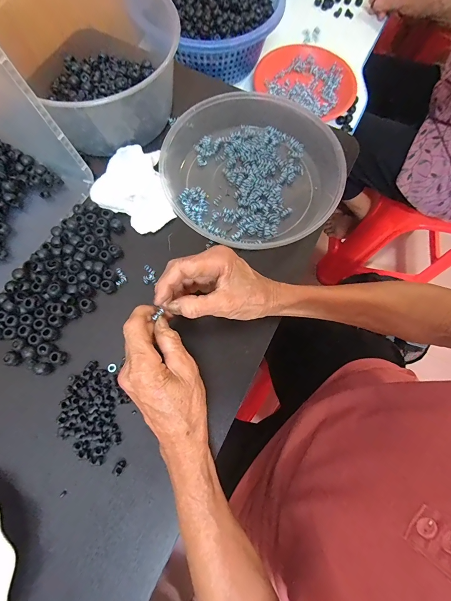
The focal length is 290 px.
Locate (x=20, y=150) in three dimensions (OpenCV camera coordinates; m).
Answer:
(-0.267, -0.195, 0.373)

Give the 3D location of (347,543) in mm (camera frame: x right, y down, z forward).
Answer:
(101, 202, 238)

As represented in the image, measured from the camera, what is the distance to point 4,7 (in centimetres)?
38.7

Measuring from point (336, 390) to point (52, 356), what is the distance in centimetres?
37.6

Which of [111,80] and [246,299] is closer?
[246,299]

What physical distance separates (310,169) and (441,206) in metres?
0.441

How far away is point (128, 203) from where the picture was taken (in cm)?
36.4

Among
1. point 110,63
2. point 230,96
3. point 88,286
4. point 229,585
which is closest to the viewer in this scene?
point 229,585

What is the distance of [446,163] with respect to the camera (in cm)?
60.4

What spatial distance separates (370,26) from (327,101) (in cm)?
28.1

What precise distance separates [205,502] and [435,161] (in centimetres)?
75.4

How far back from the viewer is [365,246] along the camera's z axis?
0.937 m

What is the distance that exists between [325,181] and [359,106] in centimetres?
30.3

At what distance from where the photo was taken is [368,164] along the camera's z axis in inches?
27.08

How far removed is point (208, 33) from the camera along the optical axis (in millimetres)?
515

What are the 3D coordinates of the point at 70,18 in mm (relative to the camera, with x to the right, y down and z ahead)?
(-247, -451, 458)

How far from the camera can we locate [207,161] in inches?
15.73

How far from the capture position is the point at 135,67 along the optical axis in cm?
42.5

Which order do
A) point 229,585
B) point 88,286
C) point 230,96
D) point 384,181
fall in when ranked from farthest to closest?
point 384,181, point 230,96, point 88,286, point 229,585

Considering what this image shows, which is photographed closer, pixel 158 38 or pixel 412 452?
pixel 412 452

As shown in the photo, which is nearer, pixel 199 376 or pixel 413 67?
pixel 199 376

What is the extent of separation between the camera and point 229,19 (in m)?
0.515

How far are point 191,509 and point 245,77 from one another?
2.316 ft
